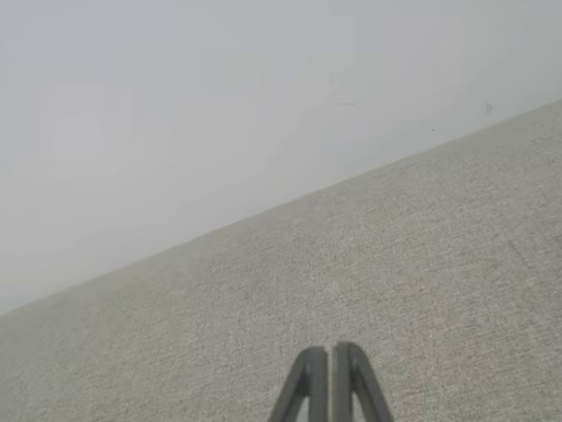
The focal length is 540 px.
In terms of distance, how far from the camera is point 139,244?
0.649m

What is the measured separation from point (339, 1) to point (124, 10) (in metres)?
0.213

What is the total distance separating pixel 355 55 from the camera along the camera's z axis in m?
0.584

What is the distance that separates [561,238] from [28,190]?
54.9 cm

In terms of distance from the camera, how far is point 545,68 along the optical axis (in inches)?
23.22

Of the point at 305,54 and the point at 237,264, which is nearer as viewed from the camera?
the point at 237,264

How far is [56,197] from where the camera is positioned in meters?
0.622

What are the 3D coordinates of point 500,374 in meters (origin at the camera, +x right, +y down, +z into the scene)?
(0.090, 0.067, 0.209)

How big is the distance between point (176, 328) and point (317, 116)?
0.339 m

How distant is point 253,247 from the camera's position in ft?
1.294

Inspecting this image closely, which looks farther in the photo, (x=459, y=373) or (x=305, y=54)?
(x=305, y=54)

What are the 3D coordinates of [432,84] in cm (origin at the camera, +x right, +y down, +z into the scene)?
(16.7, -13.7, 59.7)

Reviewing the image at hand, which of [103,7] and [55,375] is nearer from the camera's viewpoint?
[55,375]

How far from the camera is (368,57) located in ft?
1.920

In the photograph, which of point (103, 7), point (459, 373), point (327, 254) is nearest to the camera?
point (459, 373)

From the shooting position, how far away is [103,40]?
0.564 m

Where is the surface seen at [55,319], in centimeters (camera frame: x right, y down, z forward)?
(-18.3, 8.9, 44.2)

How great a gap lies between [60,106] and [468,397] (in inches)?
20.29

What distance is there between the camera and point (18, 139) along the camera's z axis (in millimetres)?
593

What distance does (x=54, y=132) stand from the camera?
593mm

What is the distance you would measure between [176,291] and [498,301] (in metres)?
0.228

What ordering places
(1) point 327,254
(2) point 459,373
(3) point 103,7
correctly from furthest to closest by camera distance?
(3) point 103,7 → (1) point 327,254 → (2) point 459,373

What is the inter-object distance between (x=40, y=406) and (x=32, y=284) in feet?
1.164
